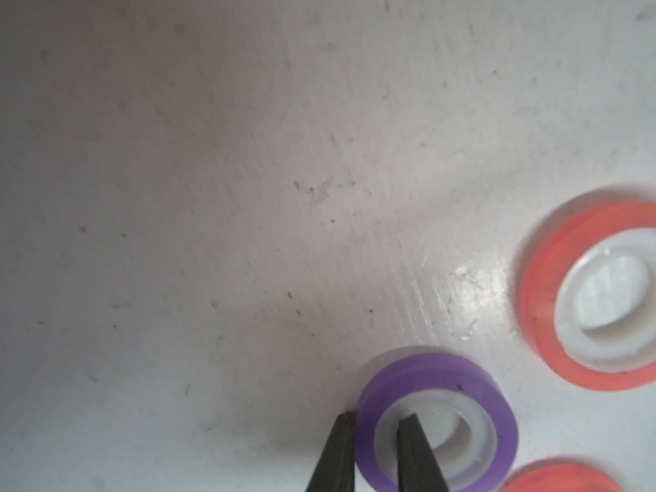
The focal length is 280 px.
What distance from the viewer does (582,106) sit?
6.0 cm

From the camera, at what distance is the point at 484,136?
0.07m

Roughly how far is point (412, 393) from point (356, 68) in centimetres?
8.0

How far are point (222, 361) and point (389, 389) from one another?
0.170 feet

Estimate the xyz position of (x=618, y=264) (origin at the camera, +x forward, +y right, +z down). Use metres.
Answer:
(0.064, 0.077, 0.004)

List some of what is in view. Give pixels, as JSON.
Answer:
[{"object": "purple transparent tape ring", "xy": [436, 375]}]

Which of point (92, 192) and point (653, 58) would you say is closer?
point (653, 58)

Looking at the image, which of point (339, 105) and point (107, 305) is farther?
point (107, 305)

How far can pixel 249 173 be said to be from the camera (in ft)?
0.25

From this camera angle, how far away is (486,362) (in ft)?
0.25

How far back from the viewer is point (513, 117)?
2.49 inches

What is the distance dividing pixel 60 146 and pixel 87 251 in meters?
0.03

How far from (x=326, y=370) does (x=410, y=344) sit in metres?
0.03

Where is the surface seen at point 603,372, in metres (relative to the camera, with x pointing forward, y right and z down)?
(0.068, 0.079, 0.034)

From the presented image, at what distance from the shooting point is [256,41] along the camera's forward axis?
69mm

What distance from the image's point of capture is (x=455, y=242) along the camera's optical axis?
71 mm

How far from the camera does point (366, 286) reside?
0.251ft
